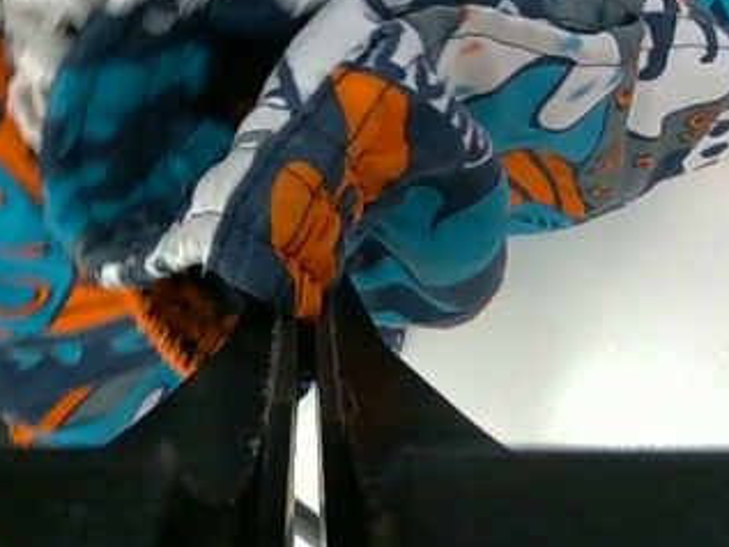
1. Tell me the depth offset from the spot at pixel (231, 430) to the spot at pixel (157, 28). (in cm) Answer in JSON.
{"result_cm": 4.5}
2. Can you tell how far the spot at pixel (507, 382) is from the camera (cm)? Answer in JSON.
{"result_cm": 44.3}
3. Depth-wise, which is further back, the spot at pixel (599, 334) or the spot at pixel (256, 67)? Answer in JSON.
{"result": "spot at pixel (599, 334)"}
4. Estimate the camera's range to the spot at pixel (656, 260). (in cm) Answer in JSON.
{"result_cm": 43.4}
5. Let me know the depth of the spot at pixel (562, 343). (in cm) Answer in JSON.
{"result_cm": 43.9}
